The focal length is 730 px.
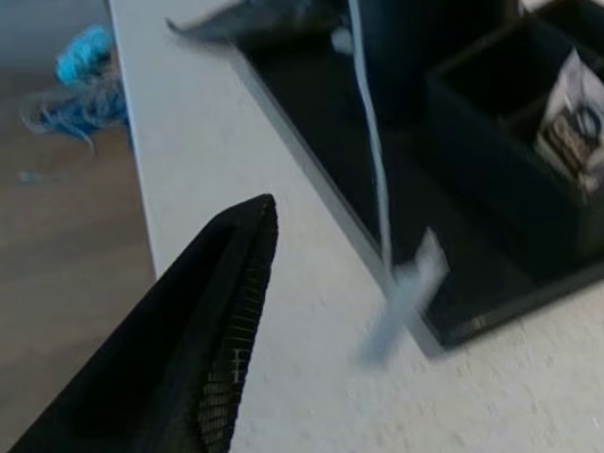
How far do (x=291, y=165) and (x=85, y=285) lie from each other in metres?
1.304

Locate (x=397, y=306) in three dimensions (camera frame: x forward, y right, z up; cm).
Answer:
(41.6, 5.5, -4.6)

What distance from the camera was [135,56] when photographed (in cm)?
68.9

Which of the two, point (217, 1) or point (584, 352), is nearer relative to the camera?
point (584, 352)

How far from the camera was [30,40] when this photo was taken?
2718 millimetres

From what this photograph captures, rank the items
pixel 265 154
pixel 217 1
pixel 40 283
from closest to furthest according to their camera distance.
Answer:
pixel 265 154
pixel 217 1
pixel 40 283

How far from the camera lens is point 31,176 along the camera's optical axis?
2.100m

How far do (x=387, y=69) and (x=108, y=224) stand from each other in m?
1.463

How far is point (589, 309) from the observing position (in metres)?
0.389

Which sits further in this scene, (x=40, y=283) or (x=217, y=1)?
(x=40, y=283)

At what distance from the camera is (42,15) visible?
2863 mm

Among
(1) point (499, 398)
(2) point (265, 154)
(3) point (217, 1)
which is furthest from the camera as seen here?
(3) point (217, 1)

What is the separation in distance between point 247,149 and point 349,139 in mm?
75

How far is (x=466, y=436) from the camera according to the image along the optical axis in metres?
0.346

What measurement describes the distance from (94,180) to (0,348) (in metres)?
0.543

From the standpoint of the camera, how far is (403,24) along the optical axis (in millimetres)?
489

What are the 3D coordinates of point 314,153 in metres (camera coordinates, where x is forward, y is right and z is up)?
(0.527, 0.011, 0.051)

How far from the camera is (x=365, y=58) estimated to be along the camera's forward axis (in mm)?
530

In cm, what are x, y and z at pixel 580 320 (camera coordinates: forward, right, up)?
(38.5, 15.3, -5.2)

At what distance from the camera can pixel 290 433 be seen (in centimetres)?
36.9

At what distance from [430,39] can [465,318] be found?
0.662 feet

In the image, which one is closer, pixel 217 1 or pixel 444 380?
pixel 444 380
